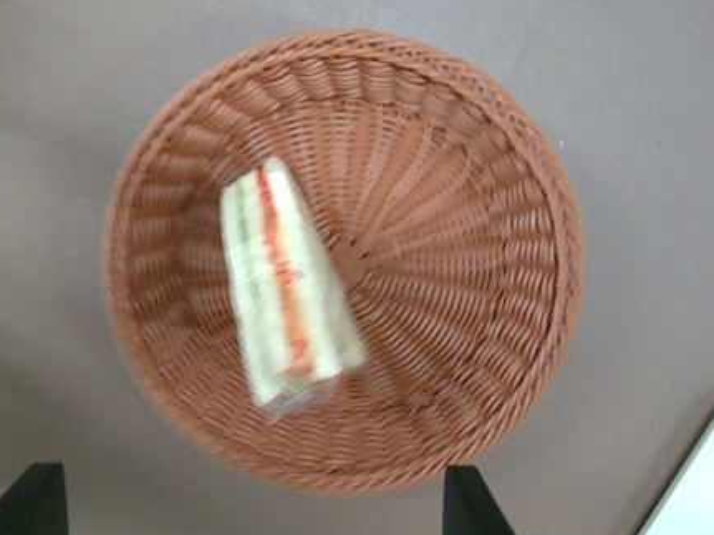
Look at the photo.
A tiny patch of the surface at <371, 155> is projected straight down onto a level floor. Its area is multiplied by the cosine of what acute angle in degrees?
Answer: approximately 5 degrees
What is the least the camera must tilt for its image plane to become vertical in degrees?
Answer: approximately 76 degrees
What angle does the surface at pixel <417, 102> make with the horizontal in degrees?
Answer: approximately 61 degrees
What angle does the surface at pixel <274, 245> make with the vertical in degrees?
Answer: approximately 44 degrees
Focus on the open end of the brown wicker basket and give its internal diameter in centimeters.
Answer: approximately 27 centimetres
